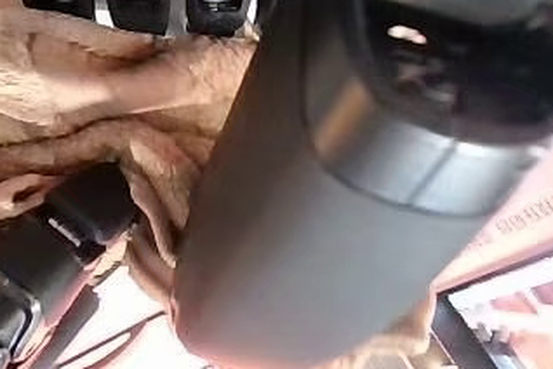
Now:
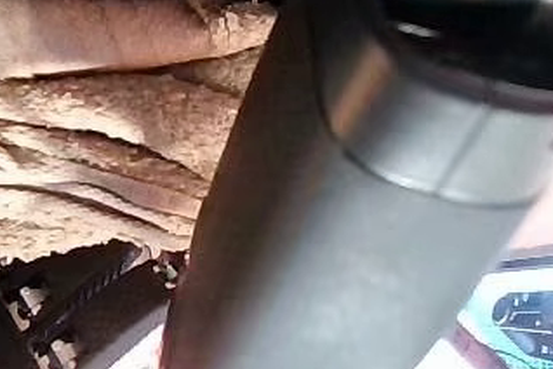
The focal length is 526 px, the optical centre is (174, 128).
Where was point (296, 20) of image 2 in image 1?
on the gripper
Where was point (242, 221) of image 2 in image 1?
on the gripper
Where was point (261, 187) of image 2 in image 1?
on the gripper
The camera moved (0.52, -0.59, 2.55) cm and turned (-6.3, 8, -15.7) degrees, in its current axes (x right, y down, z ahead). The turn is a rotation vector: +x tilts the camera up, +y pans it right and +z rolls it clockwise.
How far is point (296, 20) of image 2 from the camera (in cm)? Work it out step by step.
Match in image 1: it moves with the camera, so can't triangulate
Estimated depth ≈ 6.5 cm
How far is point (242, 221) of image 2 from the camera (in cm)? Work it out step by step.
Match in image 1: it moves with the camera, so can't triangulate
Estimated depth ≈ 7.6 cm
